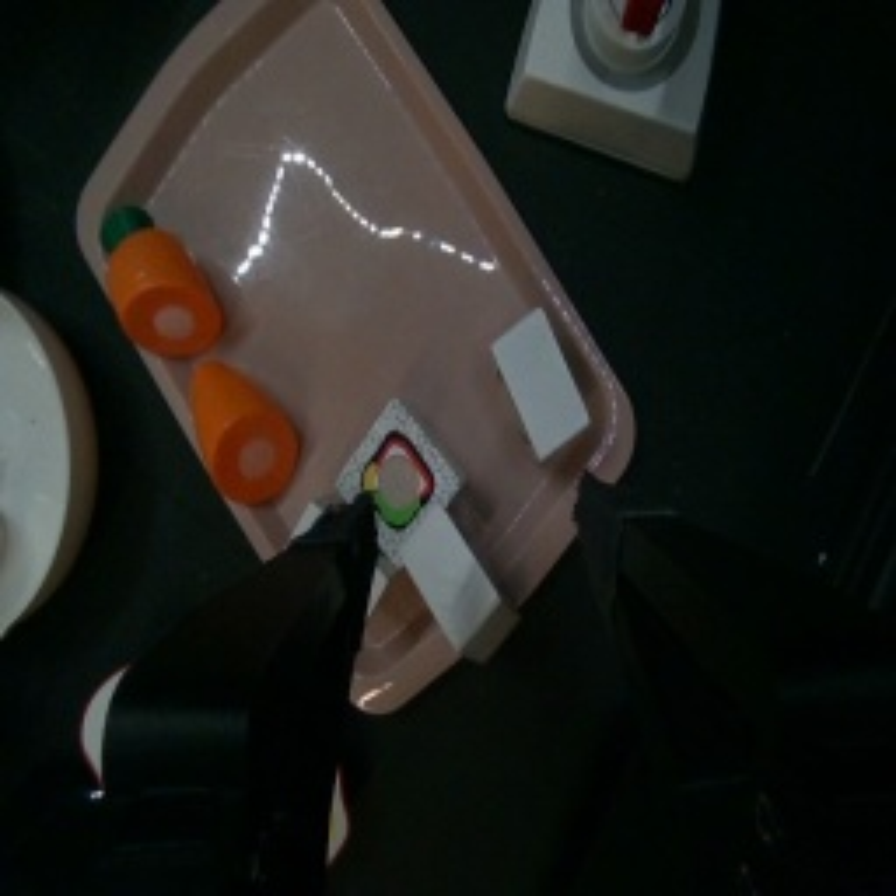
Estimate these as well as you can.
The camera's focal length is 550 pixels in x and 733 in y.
Q: In terms of depth, which comes first from the camera: the flat reddish-brown rectangular plate near column 379, row 246 or the white square near column 537, row 372?
(A) the flat reddish-brown rectangular plate
(B) the white square
A: B
Q: Can you estimate how wide the white square near column 537, row 372 actually is?
(A) 20 mm
(B) 10 mm
A: A
